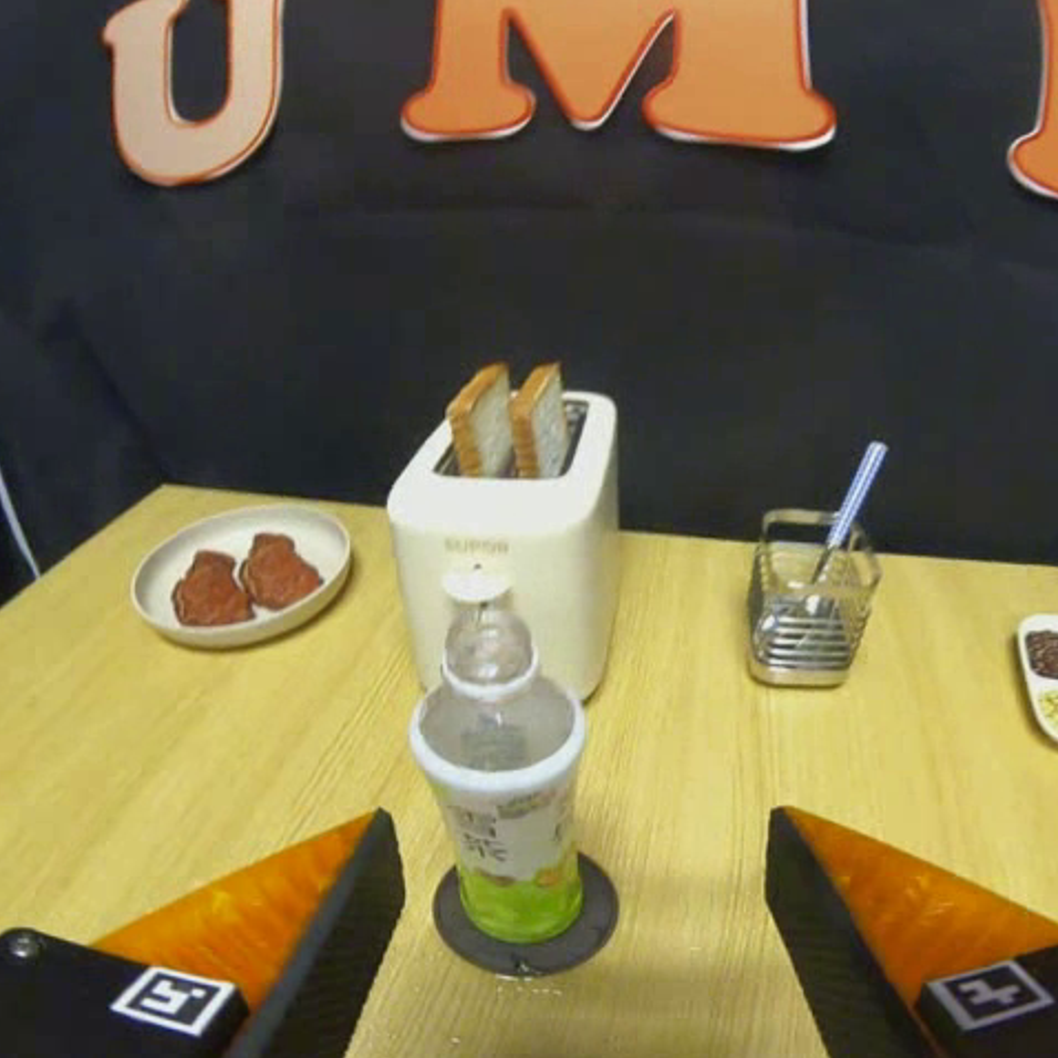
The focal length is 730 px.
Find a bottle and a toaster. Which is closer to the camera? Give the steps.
Bottle: at (503, 722), depth ≈ 19.6 cm
Toaster: at (523, 523), depth ≈ 36.0 cm
Compare the depths: 19.6 < 36.0
Closer: bottle
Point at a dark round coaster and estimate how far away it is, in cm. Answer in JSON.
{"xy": [552, 955], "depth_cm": 27.9}
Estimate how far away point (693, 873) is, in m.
0.329
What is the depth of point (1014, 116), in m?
0.400
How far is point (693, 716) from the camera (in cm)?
43.5
